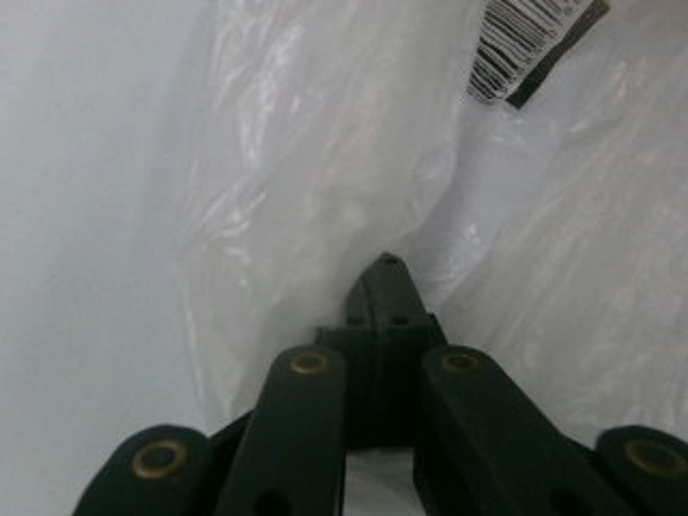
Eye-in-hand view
(1) Give me the direct distance from the spot at pixel column 44, row 177 to the spot at pixel column 22, row 134. Use cm. Answer in a sentence.
Solution: They're about 1.5 centimeters apart.
(2) distance the spot at pixel column 478, row 379 and the spot at pixel column 106, row 330
Use cm. Tell me briefly.
Solution: Somewhere around 9.5 centimeters.
(3) Between the spot at pixel column 142, row 345 and the spot at pixel column 478, row 379, which is at greater depth? Answer in a sentence.
Solution: The spot at pixel column 142, row 345 lies farther out.
(4) Estimate the distance from the camera to the spot at pixel column 44, row 177. Use cm. Answer in a sentence.
Solution: The camera is 12.4 centimeters from the spot at pixel column 44, row 177.
(5) What's the camera's distance to the spot at pixel column 22, row 134 (cm)? Tell me briefly.
Solution: 12.7 centimeters, roughly.
(6) In the actual world, the spot at pixel column 127, row 398 is how far from the spot at pixel column 24, row 119 (cm)? Tell me briefly.
Solution: Close to 8.5 centimeters.
(7) I want to know how far the spot at pixel column 127, row 398 is from the camera. Use cm. Answer in a sentence.
Solution: I'd say 11.6 centimeters.
(8) distance camera the spot at pixel column 24, row 119
Use cm. Tell me briefly.
Solution: Estimated at 12.7 centimeters.
